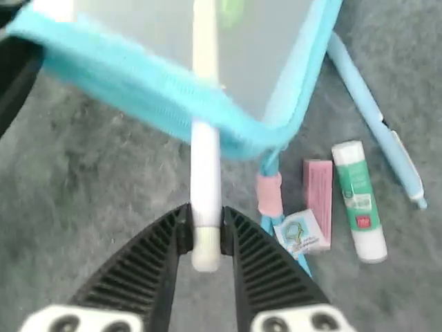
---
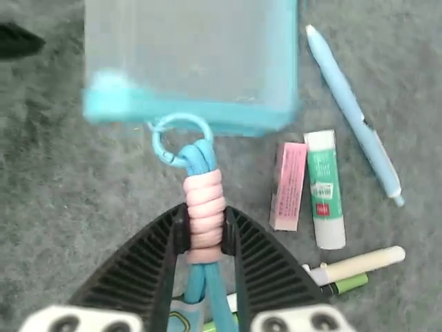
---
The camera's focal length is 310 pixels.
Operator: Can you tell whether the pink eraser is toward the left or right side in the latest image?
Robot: right
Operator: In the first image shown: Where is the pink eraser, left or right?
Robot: right
